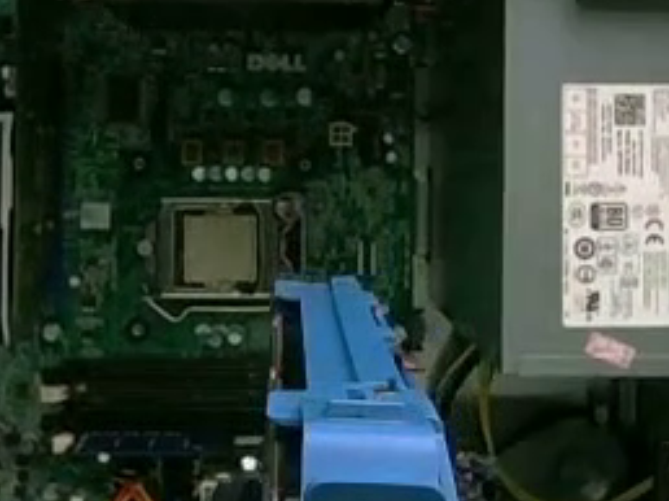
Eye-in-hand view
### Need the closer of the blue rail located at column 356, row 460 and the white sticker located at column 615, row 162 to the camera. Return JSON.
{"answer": "blue rail"}

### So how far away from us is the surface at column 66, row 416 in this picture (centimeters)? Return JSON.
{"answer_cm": 45.6}

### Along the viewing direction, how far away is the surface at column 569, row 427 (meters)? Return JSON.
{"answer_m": 0.496}

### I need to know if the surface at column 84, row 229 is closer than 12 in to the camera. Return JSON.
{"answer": false}

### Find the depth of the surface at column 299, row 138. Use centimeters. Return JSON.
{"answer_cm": 46.3}

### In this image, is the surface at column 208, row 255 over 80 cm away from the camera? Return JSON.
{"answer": false}

